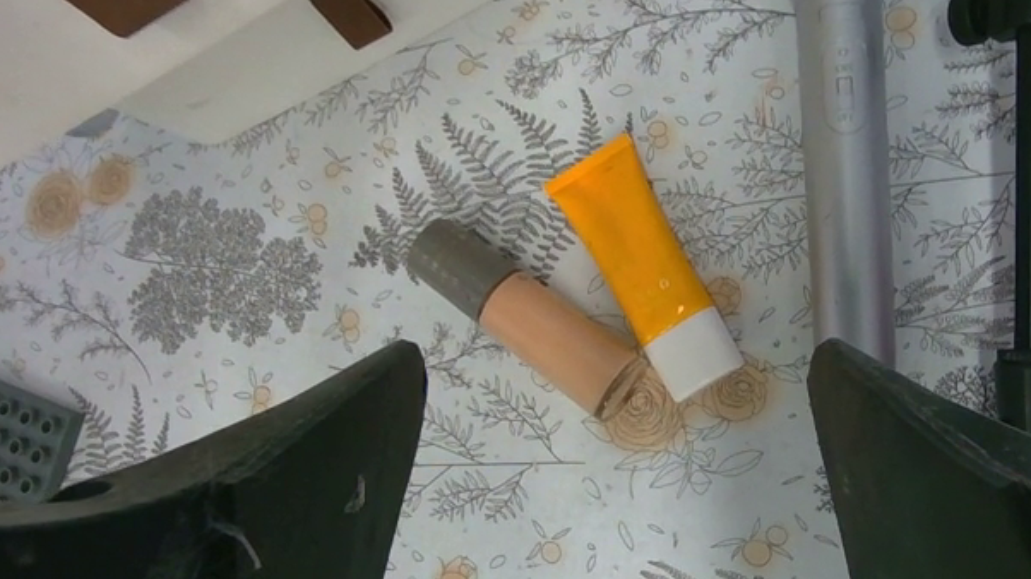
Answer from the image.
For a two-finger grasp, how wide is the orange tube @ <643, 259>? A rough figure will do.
4 centimetres

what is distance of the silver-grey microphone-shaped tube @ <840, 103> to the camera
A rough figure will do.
29 centimetres

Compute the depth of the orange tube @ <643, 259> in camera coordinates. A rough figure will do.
32 centimetres

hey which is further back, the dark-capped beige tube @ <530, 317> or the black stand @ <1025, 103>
the dark-capped beige tube

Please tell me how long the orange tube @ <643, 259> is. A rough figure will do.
12 centimetres

